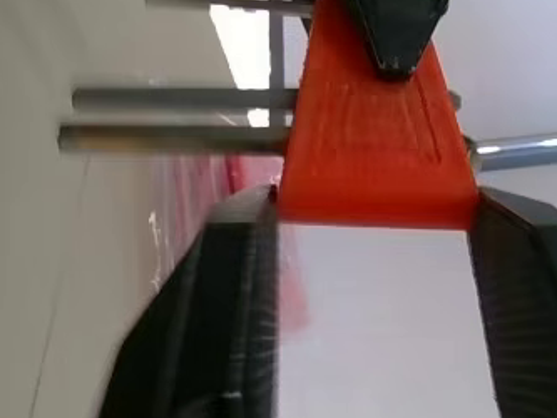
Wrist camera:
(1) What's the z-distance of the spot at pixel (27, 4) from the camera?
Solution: 36.2 cm
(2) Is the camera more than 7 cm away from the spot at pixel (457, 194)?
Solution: Yep
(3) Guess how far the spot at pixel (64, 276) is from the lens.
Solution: 36.5 cm
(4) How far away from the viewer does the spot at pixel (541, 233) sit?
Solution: 7.7 cm
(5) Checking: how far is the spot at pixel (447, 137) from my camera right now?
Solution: 10.1 cm
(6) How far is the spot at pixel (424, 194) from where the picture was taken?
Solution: 9.5 cm
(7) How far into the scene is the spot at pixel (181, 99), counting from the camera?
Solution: 10.7 cm
